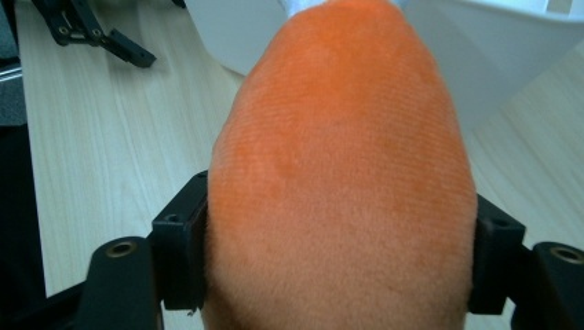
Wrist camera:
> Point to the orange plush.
<340, 171>
